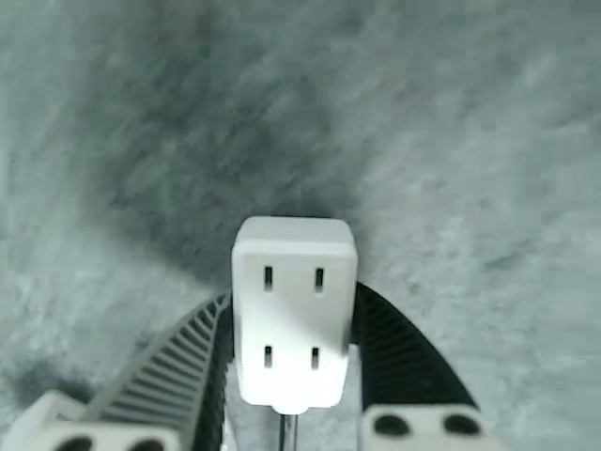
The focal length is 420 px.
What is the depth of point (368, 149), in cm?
12.0
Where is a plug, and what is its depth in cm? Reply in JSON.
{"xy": [293, 263], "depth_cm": 10.2}
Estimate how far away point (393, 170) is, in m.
0.12
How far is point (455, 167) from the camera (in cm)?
12.3
